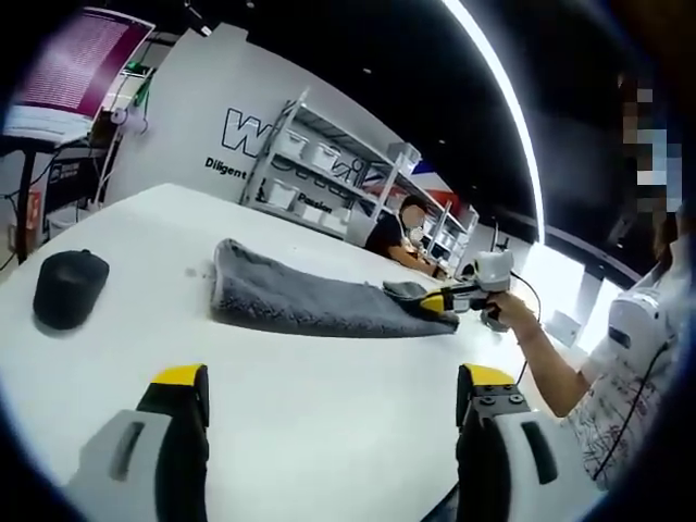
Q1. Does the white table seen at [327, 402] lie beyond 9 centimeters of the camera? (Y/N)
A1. Y.

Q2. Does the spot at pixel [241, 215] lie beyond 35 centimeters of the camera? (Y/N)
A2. Y.

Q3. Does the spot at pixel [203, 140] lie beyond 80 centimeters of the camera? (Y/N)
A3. Y.

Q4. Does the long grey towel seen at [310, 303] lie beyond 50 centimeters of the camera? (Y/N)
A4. N.

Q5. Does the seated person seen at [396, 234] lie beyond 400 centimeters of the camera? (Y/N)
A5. N.

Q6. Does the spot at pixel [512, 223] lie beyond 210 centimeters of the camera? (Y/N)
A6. Y.

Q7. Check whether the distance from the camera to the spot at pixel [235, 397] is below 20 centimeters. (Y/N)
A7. Y.

